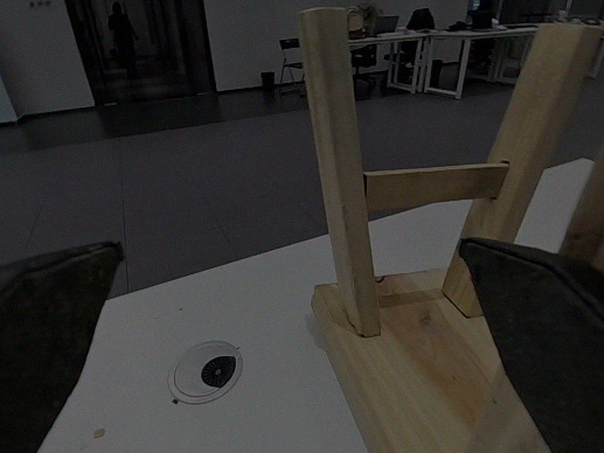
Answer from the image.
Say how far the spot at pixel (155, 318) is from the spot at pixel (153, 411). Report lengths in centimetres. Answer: Around 10.6 cm.
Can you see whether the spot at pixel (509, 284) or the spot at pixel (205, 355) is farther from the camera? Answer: Looks like the spot at pixel (205, 355).
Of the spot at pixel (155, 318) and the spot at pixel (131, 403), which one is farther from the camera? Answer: That would be the spot at pixel (155, 318).
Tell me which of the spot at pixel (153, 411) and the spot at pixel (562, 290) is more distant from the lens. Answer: The spot at pixel (153, 411) is further away.
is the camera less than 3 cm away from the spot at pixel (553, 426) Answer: No.
